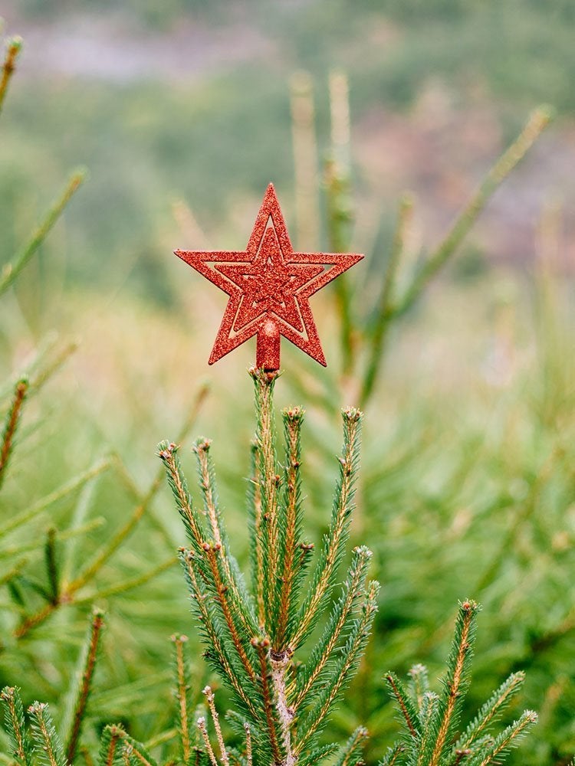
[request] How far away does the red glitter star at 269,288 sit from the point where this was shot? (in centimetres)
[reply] Approximately 88.3 cm.
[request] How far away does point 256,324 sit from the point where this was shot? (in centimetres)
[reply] Approximately 88.0 cm.
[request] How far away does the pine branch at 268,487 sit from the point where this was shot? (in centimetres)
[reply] Approximately 79.9 cm.
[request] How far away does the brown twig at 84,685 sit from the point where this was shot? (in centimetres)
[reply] Approximately 89.1 cm.
